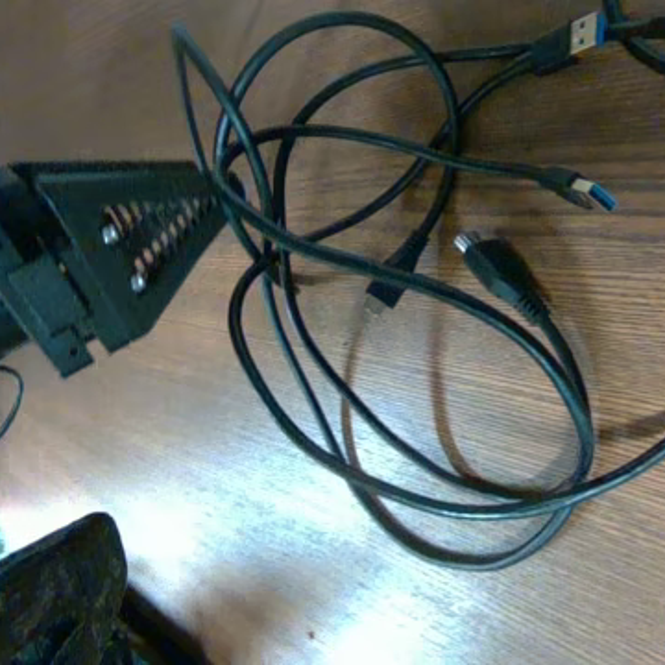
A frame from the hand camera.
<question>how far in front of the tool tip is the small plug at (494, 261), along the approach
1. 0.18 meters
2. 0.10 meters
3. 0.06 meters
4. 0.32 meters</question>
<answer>1</answer>
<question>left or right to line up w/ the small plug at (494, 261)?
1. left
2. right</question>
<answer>2</answer>
